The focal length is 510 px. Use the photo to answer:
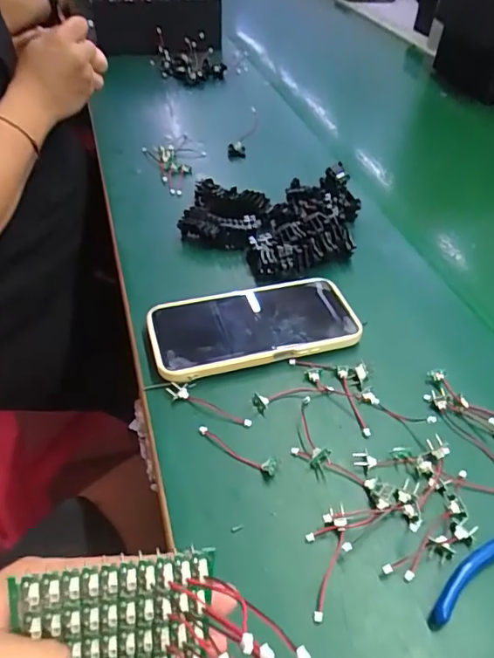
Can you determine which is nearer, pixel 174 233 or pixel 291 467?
pixel 291 467

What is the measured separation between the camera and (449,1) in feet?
3.118

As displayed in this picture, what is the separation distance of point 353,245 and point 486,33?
0.629 metres

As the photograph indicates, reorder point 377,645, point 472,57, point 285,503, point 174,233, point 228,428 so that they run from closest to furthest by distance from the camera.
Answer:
point 377,645
point 285,503
point 228,428
point 174,233
point 472,57

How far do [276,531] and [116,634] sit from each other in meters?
0.119

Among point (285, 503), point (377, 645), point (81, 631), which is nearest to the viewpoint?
point (81, 631)

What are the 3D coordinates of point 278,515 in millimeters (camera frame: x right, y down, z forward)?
(20, 117, 320)

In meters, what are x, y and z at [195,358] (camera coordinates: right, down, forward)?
(-0.040, 0.023, 0.393)

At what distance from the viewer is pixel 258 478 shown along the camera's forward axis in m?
0.339

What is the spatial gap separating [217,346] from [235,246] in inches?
6.07

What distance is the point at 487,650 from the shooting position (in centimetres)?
27.5

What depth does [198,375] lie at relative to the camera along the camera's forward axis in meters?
0.388

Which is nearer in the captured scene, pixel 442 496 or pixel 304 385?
pixel 442 496

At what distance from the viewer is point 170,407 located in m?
0.377

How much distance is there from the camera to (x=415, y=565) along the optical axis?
0.299m

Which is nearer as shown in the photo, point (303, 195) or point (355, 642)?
point (355, 642)

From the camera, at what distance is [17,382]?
591mm

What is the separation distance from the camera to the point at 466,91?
0.952m

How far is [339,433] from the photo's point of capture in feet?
1.196

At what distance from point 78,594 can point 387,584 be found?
177 mm

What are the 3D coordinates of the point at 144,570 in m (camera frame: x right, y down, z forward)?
(-0.043, 0.101, 0.213)

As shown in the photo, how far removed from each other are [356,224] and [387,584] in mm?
373

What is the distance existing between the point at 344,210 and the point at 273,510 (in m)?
0.334
